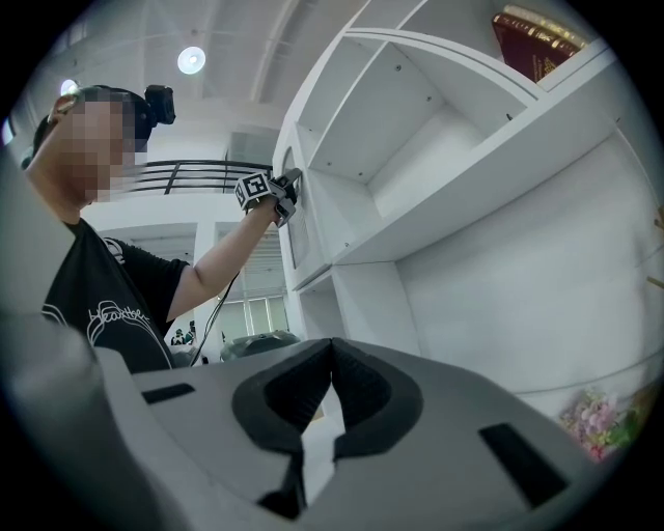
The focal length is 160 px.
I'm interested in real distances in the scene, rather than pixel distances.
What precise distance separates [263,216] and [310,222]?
0.419 ft

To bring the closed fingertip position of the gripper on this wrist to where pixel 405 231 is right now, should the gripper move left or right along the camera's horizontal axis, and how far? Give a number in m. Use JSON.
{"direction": "right", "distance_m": 0.131}

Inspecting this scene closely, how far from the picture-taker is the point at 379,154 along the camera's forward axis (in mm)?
423

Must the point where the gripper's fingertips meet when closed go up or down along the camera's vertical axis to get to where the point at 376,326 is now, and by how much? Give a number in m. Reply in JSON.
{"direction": "down", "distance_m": 0.094}

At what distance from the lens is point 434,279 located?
0.36 m

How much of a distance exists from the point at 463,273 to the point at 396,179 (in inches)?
12.98

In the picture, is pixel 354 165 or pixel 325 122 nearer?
pixel 354 165

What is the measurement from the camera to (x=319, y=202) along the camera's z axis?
39.5cm

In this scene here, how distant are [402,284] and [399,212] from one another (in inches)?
11.74

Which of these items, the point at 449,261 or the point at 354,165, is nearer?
the point at 449,261

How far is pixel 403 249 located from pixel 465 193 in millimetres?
198

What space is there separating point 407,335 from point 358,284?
202 mm

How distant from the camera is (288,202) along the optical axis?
423mm

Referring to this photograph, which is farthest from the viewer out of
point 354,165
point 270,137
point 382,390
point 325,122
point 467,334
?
point 270,137

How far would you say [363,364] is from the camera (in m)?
0.07

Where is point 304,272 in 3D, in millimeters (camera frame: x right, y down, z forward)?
(-77, 30, 451)

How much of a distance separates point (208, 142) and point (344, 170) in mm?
3869

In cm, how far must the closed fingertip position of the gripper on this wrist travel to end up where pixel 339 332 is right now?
50.9

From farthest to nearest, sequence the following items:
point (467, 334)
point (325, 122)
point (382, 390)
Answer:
point (325, 122), point (467, 334), point (382, 390)

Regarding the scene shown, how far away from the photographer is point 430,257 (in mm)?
368

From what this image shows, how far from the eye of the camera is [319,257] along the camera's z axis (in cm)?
36.9

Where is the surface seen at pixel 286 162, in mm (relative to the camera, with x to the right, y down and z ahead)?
(-220, -500, 690)

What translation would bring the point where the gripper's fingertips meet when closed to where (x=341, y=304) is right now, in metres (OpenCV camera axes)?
(0.030, 0.036, 0.216)

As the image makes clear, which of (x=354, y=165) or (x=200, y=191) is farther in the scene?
(x=200, y=191)

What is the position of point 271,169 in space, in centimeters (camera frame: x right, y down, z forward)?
(-105.4, -163.9, 243.6)

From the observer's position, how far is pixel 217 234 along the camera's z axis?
5.458 feet

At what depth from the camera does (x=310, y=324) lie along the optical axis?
1.742 feet
